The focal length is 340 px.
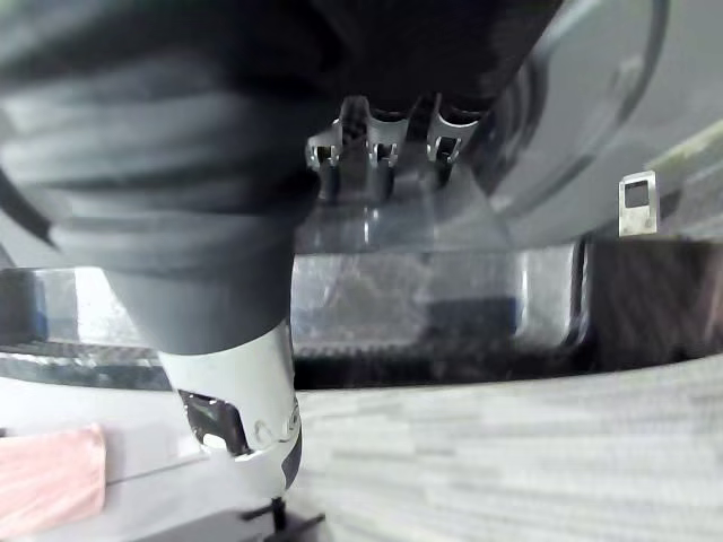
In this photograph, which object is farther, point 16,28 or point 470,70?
point 470,70

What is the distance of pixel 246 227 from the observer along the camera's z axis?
2.35 inches

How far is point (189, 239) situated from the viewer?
0.054 meters

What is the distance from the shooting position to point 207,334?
0.232 feet

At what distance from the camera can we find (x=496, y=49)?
0.083 meters

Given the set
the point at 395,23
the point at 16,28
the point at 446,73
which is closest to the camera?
the point at 16,28

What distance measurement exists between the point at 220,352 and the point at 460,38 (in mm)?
89

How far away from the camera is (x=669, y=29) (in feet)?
0.370

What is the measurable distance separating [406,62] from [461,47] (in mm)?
18

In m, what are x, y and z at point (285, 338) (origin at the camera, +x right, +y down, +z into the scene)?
(-0.017, 0.014, 0.087)

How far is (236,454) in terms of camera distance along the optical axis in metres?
0.075

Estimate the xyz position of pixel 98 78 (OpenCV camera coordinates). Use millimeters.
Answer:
(-36, -29, 48)

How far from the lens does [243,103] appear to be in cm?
4.5

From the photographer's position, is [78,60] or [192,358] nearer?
[78,60]

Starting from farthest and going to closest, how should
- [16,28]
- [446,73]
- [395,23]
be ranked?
[446,73]
[395,23]
[16,28]

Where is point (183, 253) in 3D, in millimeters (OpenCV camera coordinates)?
(-27, -5, 55)

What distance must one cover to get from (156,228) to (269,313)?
3.6cm

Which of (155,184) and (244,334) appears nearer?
(155,184)

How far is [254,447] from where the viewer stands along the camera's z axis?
76mm

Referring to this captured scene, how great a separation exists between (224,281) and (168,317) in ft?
0.045

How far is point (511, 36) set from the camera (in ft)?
0.272

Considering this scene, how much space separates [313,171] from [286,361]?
46 millimetres

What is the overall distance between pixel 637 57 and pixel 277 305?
0.156 meters
